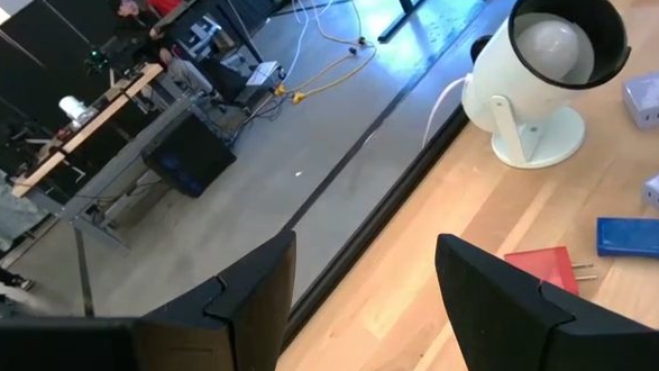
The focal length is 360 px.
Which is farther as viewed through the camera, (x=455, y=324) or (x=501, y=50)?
(x=501, y=50)

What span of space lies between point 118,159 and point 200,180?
0.576 meters

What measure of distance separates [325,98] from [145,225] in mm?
1773

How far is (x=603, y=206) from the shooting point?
0.365m

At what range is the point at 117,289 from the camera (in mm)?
2531

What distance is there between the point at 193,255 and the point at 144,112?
3.873 feet

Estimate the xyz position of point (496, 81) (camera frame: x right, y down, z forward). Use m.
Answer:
(0.169, -0.105, 0.365)

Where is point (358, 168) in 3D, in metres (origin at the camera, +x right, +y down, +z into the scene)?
(0.161, -0.096, 2.004)

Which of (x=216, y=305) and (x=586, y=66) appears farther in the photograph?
(x=586, y=66)

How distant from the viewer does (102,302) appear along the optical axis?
8.222ft

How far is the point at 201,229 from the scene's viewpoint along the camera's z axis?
2.452 m

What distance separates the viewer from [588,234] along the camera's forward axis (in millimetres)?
355

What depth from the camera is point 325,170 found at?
7.050 ft

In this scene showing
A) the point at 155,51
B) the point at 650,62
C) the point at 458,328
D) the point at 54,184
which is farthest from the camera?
the point at 155,51

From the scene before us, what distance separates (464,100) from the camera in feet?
1.479

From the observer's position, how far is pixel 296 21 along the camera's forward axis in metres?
4.297

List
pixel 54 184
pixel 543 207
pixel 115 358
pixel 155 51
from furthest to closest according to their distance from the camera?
pixel 155 51 > pixel 54 184 > pixel 543 207 > pixel 115 358

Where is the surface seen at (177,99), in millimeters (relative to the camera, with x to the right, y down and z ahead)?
(-1131, -642, 2709)

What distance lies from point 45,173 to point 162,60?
45.80 inches

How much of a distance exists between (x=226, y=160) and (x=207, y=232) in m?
0.690

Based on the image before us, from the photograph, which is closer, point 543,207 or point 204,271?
point 543,207

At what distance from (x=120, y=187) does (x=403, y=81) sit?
2.287 metres

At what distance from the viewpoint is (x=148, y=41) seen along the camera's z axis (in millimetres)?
2852
